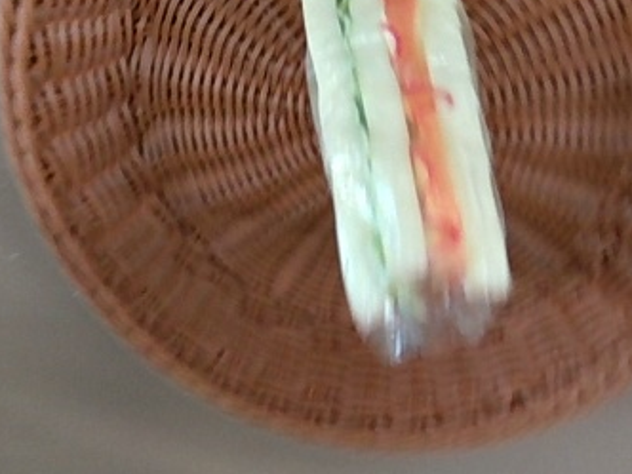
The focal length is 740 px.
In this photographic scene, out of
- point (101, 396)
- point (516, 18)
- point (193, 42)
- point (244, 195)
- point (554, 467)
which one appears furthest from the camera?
point (101, 396)

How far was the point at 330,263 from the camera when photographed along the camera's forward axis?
0.346 metres

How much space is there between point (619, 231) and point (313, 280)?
140mm

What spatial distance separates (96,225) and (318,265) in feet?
0.331

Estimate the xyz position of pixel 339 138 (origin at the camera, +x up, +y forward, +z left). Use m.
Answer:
(0.030, 0.228, -0.007)

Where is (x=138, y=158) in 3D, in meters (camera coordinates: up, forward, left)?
(0.035, 0.338, 0.080)

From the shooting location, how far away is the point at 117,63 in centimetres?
31.9

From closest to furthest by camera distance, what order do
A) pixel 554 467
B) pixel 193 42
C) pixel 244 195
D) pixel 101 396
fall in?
pixel 193 42
pixel 244 195
pixel 554 467
pixel 101 396

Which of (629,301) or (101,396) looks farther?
(101,396)

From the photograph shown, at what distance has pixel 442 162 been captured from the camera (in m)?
0.220

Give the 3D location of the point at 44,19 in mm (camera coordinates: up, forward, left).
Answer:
(81, 283, 101)

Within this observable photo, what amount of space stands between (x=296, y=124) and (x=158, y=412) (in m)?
0.194

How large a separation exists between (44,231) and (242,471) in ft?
0.632

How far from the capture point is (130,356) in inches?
15.89

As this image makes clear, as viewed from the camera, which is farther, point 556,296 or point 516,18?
point 556,296

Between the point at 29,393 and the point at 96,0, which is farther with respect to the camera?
the point at 29,393

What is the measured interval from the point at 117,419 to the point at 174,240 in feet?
0.445

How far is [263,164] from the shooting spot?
0.329 metres

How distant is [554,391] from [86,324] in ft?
0.793

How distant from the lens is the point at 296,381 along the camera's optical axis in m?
0.346

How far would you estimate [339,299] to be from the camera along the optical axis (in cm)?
35.4

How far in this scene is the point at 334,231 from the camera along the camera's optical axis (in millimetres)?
339

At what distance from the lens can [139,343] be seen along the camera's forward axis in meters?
0.331
